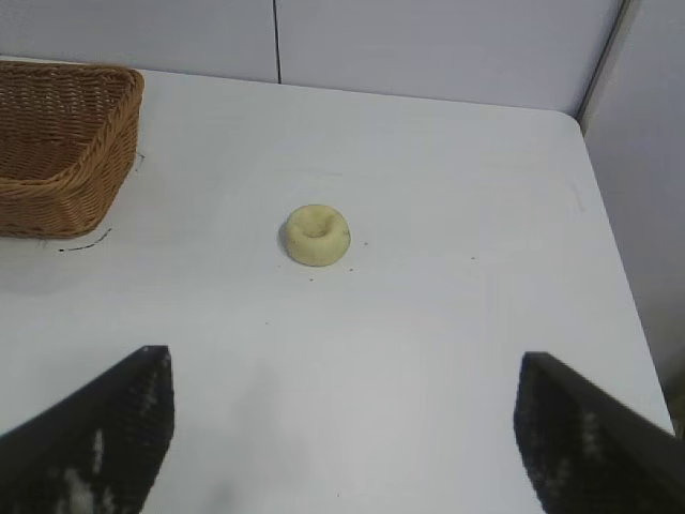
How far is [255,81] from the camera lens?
0.722 metres

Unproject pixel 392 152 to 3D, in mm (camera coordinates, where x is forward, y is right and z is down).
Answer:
(617, 52, -104)

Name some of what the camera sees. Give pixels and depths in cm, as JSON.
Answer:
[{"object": "egg yolk pastry", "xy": [317, 235], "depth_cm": 49.1}]

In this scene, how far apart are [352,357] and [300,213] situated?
145 millimetres

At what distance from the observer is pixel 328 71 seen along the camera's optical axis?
697mm

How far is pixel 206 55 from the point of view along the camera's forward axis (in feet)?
2.313

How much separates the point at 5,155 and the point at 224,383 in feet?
1.182

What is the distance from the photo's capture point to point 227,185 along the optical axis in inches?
22.22

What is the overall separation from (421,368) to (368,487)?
0.321 ft

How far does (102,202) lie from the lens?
49.9 centimetres

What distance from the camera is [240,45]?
2.259 feet

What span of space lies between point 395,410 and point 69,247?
32.1cm

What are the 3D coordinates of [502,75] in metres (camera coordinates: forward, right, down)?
(0.669, 0.189, -0.205)

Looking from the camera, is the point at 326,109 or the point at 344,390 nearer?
the point at 344,390

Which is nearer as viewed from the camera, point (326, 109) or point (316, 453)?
point (316, 453)

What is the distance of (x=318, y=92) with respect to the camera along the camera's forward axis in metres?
0.707

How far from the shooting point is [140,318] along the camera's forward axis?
1.449 feet

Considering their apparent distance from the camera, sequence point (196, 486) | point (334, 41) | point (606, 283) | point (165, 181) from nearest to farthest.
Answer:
point (196, 486) → point (606, 283) → point (165, 181) → point (334, 41)
